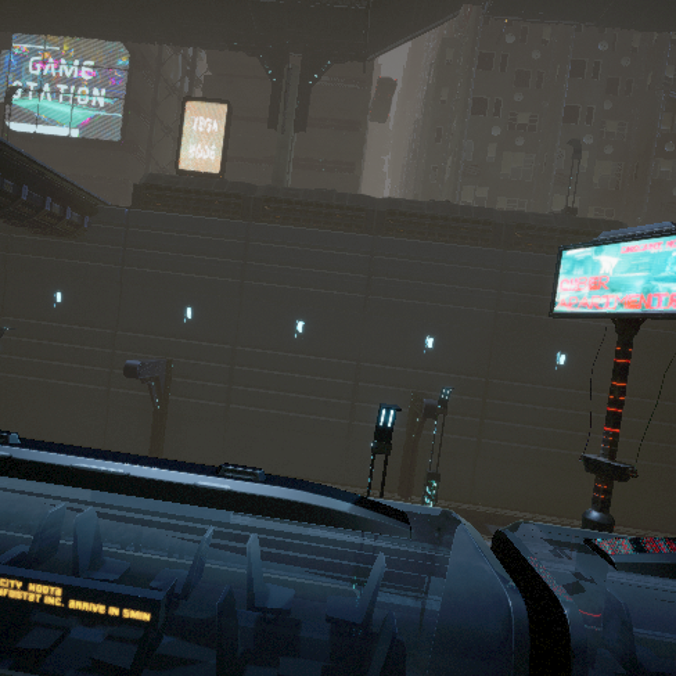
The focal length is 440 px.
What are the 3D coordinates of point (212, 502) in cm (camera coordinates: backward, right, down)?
(-432, -126, 165)

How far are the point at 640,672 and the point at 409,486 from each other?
15.5 m

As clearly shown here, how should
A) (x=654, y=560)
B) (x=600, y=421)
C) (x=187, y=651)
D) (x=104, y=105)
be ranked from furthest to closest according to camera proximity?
(x=104, y=105), (x=600, y=421), (x=187, y=651), (x=654, y=560)

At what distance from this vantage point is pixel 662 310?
26.2 feet

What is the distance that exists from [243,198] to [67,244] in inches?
352

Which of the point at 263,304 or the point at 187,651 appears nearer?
the point at 187,651

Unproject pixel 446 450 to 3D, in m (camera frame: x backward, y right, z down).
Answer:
(-20.78, 5.04, 5.32)

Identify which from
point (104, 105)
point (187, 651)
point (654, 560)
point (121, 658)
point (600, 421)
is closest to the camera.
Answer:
point (121, 658)

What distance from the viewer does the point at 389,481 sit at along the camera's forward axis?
21012 mm

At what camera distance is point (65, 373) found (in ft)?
69.6

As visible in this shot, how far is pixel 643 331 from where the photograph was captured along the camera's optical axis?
20725 millimetres

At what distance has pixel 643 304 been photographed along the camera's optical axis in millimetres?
8295

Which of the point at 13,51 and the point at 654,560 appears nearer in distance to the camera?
the point at 654,560

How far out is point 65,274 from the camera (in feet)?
69.9

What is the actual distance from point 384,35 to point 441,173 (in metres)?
10.1

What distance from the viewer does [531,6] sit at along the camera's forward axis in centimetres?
2542

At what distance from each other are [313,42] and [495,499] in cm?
2568

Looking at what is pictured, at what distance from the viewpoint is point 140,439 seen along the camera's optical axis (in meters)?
21.3

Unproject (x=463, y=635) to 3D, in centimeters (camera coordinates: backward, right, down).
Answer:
(-472, 134, 321)

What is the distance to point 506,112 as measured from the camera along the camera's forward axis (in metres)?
30.9

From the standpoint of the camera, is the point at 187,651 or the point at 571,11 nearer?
the point at 187,651

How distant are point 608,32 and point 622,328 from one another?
31.9 metres

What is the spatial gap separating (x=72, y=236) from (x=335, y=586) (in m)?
21.2
